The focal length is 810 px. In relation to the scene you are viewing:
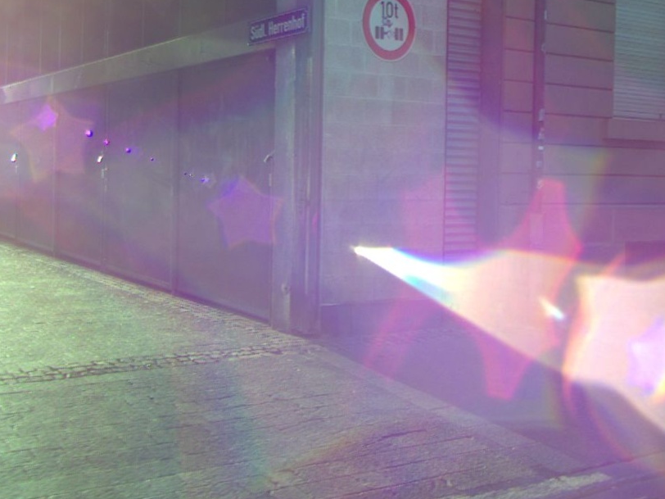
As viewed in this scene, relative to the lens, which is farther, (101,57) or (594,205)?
(101,57)

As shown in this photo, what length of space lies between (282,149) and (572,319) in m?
3.31

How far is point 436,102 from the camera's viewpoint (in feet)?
23.4

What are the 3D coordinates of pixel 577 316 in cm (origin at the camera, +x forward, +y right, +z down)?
(826, 222, 58)

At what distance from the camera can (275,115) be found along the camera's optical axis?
6591 millimetres

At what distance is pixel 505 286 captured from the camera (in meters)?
7.84

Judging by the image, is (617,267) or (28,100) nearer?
(617,267)

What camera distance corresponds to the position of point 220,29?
261 inches

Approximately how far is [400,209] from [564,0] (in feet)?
8.92

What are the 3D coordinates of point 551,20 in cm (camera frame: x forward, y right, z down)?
(791, 200, -207)

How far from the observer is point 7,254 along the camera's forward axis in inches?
431

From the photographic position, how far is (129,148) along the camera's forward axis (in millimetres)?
8948

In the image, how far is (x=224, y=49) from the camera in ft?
23.2

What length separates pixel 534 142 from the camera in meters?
7.88

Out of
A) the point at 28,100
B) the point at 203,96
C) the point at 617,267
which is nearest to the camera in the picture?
the point at 203,96

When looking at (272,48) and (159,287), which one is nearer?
(272,48)

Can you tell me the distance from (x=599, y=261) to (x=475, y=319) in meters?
1.63

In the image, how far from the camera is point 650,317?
336 inches

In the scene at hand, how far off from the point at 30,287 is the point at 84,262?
7.18 ft

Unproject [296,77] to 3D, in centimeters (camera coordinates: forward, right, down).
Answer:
(640, -29, -131)

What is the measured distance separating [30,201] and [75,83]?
258 cm

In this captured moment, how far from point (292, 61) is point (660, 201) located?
4.71 meters

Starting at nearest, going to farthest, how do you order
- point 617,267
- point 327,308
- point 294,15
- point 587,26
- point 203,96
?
point 294,15, point 327,308, point 203,96, point 587,26, point 617,267
